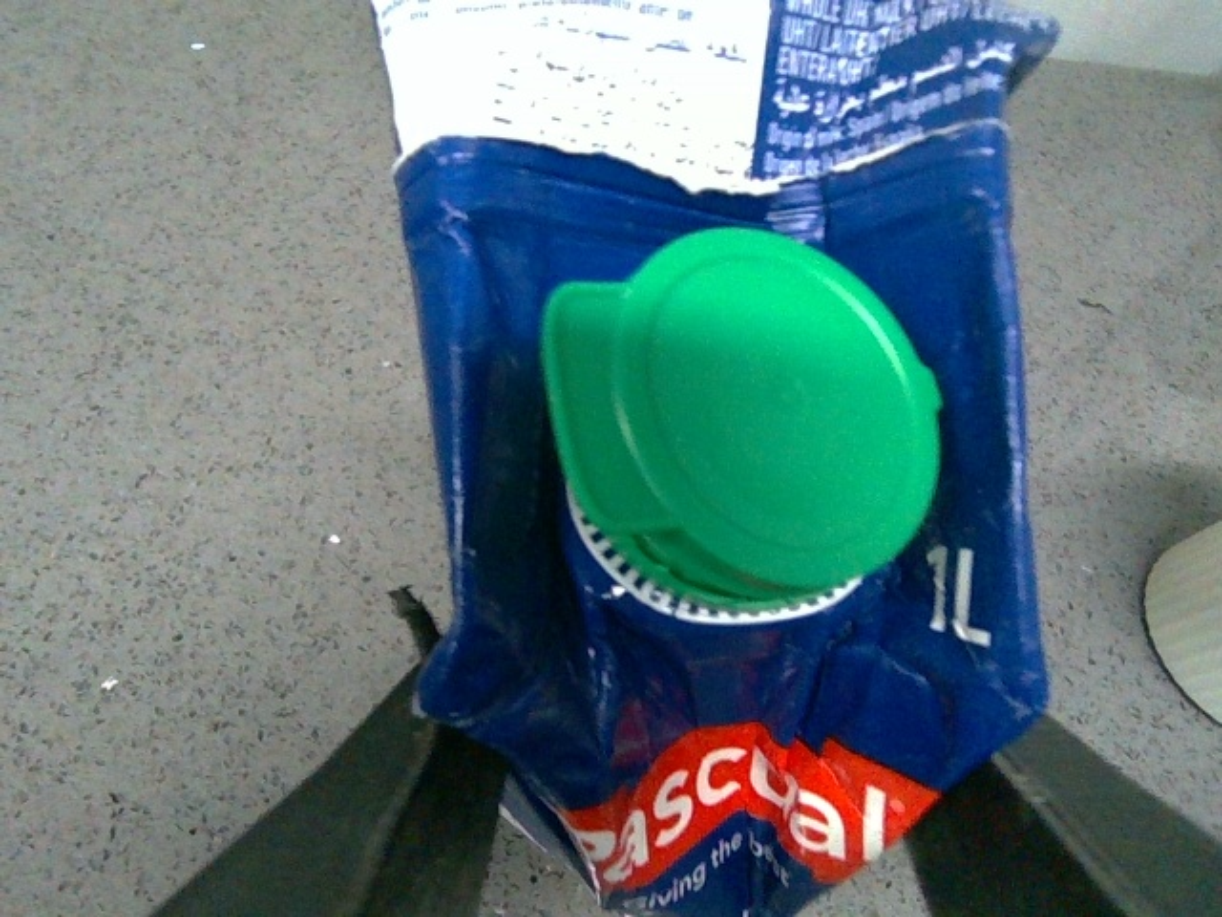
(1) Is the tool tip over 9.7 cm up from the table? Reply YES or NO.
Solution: YES.
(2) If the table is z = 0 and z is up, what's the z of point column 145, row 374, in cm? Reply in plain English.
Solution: Its height is 0.0 cm.
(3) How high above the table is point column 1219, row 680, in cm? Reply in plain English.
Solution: Its height is 1.7 cm.
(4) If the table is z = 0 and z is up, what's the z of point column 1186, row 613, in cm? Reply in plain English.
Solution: It's 2.0 cm up.
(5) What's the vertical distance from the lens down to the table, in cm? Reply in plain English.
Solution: The camera is at 24.4 cm.
